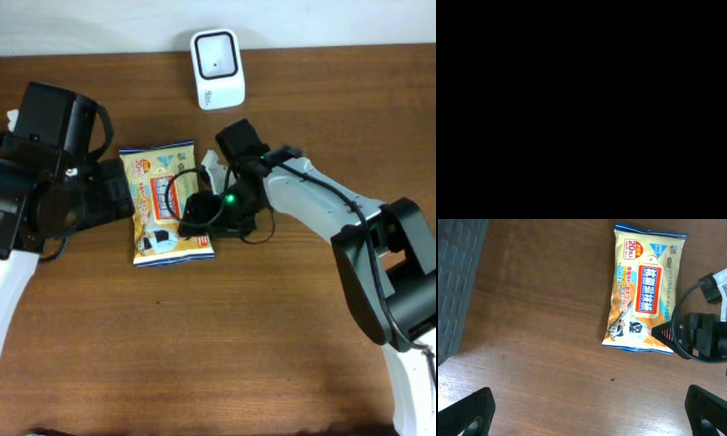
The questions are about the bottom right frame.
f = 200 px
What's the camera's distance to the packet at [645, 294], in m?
0.345m
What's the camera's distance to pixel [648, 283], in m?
0.345m
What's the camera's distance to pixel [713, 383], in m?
0.378m
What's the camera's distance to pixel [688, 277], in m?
0.378m
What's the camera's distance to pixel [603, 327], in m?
0.380m
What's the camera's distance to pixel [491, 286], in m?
0.383m
